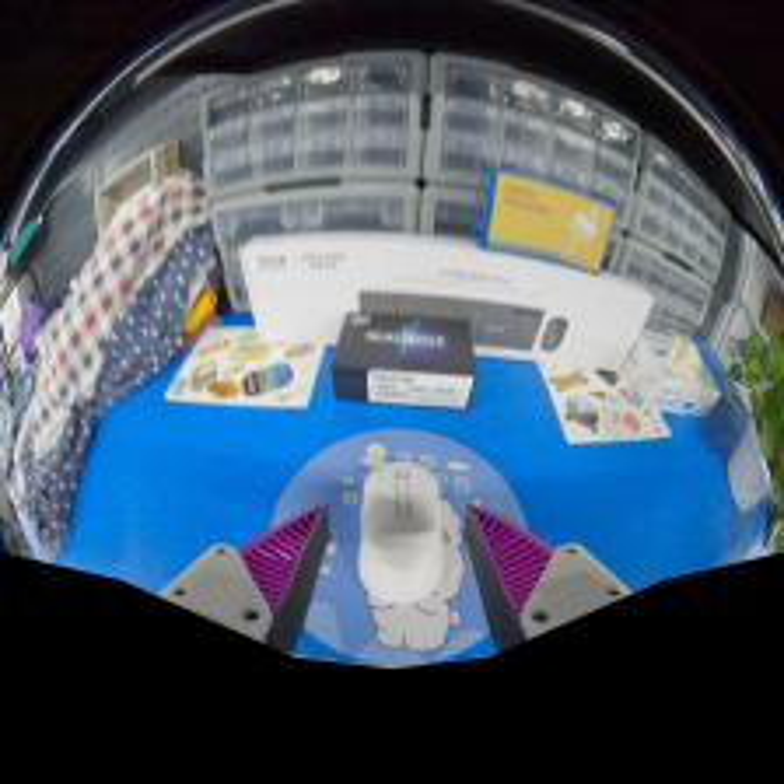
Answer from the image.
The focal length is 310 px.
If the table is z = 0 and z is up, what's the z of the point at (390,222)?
15 cm
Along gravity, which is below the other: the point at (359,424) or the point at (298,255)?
the point at (359,424)
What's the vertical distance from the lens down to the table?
25 cm
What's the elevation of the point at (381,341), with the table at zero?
5 cm
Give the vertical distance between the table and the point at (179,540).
0 cm
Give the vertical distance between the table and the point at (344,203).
17 cm
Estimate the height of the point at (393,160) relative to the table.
23 cm
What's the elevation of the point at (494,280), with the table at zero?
11 cm
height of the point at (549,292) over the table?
11 cm
